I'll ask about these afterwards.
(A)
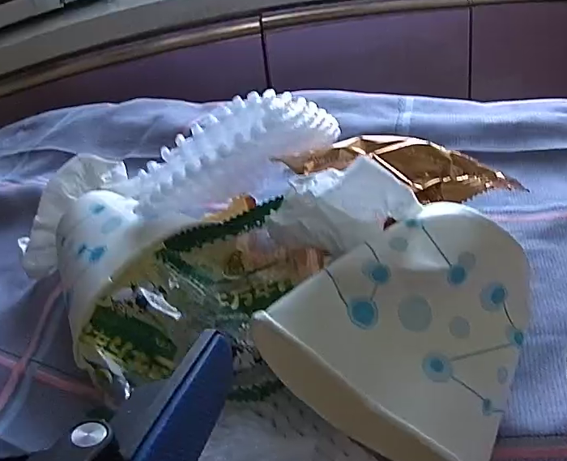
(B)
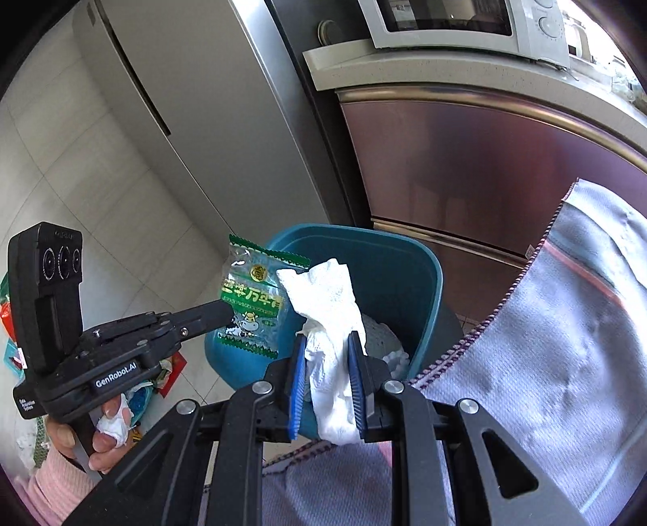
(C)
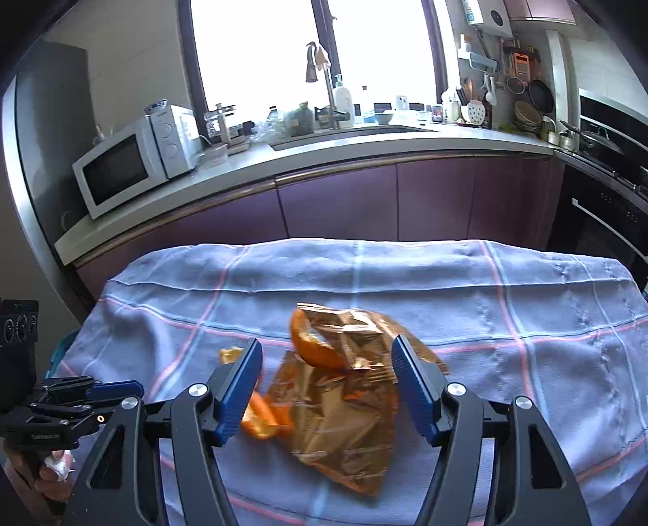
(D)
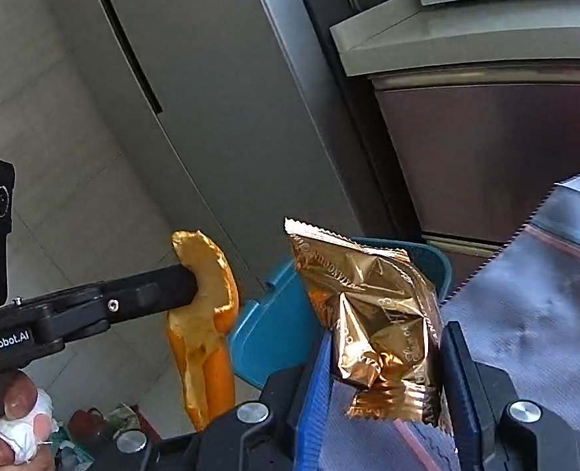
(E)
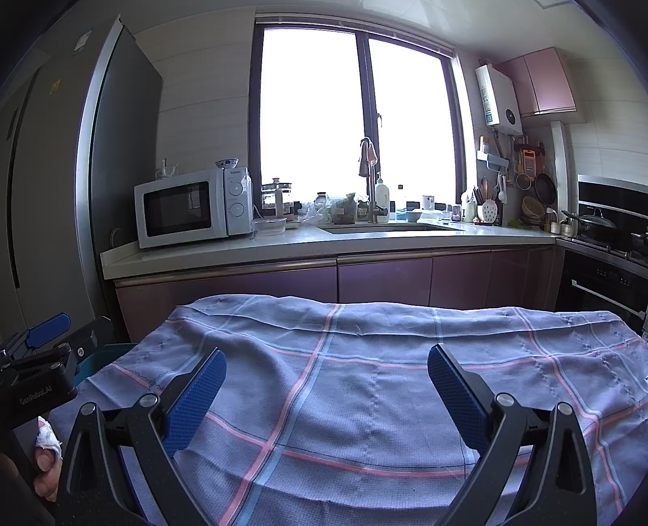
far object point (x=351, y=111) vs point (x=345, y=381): Point (x=351, y=111)
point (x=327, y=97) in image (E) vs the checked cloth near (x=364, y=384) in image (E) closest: The checked cloth near (x=364, y=384) in image (E)
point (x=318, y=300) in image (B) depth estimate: 135 mm
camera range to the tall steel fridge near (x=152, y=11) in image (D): 666 mm
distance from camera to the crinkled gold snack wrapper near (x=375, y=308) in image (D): 114 mm
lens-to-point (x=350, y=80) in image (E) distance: 1136 mm
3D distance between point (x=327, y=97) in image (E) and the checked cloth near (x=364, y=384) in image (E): 1472 mm
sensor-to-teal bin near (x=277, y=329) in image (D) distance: 426 mm
